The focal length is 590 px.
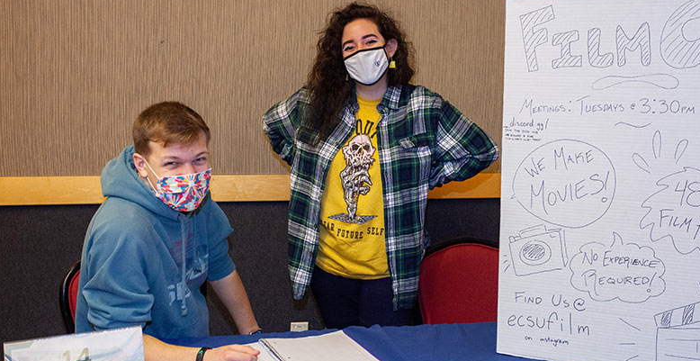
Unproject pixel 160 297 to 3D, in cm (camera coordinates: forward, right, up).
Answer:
(151, -48, -29)

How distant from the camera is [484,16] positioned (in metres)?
2.98

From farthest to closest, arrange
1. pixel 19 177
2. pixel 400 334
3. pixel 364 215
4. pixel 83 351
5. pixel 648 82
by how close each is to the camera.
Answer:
1. pixel 19 177
2. pixel 364 215
3. pixel 400 334
4. pixel 648 82
5. pixel 83 351

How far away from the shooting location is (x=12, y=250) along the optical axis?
104 inches

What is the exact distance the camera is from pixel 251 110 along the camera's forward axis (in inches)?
112

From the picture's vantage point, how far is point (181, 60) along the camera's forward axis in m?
2.73

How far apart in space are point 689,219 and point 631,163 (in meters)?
0.17

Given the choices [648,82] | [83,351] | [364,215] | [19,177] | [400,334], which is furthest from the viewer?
[19,177]

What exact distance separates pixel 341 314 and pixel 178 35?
1.45m

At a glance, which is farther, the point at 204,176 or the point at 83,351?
the point at 204,176

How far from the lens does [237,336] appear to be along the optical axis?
157 centimetres

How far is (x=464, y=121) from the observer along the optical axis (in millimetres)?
2316

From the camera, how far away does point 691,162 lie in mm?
1293

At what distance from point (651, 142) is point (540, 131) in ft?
0.80

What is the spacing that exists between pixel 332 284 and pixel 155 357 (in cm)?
101

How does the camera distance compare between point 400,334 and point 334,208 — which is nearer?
point 400,334

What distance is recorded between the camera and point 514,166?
1438mm

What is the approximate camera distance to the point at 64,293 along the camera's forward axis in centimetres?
175

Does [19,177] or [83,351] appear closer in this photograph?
[83,351]

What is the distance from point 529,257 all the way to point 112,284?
968 millimetres

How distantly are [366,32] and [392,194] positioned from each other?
2.06 feet

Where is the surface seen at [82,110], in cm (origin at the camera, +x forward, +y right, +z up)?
(266, -118, 31)

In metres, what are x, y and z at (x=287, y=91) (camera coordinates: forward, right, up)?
(2.87, -0.30, 0.43)
